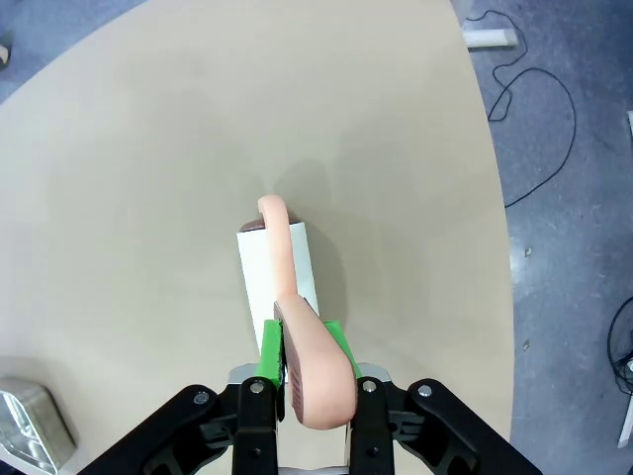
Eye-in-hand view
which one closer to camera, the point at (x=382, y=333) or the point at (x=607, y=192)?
point at (x=382, y=333)

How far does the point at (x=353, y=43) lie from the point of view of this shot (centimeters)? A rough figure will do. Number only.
21

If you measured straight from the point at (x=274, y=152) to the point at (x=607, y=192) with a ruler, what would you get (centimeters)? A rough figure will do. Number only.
95

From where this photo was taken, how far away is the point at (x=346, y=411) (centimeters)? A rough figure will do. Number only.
10

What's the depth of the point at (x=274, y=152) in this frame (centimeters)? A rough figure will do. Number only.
23

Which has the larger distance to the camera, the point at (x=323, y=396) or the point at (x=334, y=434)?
point at (x=334, y=434)

